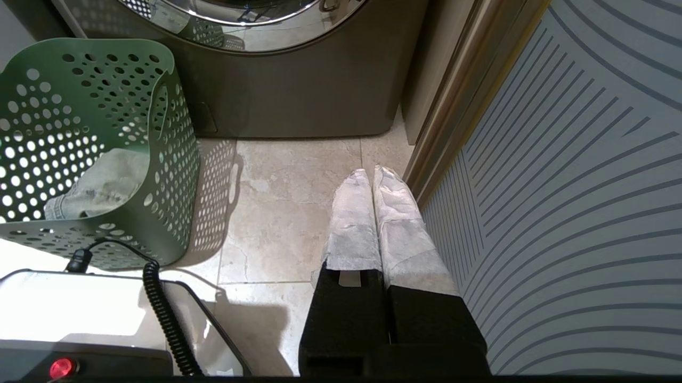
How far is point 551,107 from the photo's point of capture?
9.80 inches

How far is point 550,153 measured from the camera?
0.25m

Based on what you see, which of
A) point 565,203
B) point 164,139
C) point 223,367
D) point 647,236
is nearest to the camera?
point 647,236

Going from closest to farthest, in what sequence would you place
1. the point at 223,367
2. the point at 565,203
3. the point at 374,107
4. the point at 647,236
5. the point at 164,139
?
1. the point at 647,236
2. the point at 565,203
3. the point at 223,367
4. the point at 164,139
5. the point at 374,107

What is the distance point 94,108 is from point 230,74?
0.31m

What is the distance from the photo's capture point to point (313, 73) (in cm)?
72.0

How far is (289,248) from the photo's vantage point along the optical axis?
77.5 cm

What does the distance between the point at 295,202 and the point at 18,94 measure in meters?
0.55

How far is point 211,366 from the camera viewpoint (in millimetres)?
436

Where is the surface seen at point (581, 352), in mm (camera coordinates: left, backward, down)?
(-158, -221, 108)

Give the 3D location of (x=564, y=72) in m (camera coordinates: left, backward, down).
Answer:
(-0.155, -0.236, -0.081)

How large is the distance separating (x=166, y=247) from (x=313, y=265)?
300 mm

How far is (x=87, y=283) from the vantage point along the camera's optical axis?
0.47 meters

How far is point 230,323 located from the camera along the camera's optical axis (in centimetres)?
68.3

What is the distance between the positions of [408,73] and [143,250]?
0.69 metres

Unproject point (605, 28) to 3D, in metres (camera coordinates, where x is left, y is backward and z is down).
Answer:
(-0.159, -0.204, -0.096)

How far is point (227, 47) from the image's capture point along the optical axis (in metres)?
0.65

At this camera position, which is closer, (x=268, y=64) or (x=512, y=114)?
(x=512, y=114)

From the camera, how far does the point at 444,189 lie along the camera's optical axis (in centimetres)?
45.6

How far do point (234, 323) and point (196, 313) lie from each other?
0.23 m

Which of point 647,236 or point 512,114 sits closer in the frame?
point 647,236

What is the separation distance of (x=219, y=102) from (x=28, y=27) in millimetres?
357

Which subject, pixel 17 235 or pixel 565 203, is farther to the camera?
pixel 17 235
